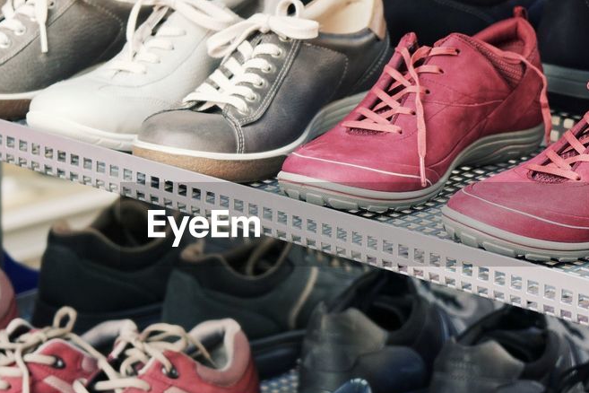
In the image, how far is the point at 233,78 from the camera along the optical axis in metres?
1.53

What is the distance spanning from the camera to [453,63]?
4.82ft

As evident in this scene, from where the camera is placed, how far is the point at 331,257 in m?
2.39

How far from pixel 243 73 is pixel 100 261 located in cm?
73

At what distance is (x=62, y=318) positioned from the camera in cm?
216

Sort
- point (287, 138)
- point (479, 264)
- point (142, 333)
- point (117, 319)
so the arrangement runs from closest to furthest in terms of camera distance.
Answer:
point (479, 264) → point (287, 138) → point (142, 333) → point (117, 319)

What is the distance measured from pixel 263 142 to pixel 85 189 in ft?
7.28

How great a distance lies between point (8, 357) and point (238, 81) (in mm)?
548

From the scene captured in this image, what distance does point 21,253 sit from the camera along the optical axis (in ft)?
11.3

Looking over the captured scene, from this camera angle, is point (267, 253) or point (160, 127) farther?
point (267, 253)

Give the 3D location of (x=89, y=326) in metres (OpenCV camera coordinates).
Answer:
(-0.32, 0.20, 2.17)

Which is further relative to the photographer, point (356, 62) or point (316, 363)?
point (316, 363)

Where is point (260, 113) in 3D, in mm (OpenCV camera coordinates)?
(-36, -88, 1497)

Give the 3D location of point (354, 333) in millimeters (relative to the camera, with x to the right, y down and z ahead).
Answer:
(80, 182, 1863)

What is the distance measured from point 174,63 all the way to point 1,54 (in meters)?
0.22

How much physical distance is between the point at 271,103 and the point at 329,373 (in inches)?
19.7

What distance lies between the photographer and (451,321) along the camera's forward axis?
2071mm

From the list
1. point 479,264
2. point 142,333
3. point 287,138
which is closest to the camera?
point 479,264

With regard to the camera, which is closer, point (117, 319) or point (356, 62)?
point (356, 62)

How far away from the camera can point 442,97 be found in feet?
4.77

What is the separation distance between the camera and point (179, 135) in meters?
1.46

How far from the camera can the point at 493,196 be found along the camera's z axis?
1312 millimetres

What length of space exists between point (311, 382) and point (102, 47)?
0.53 m
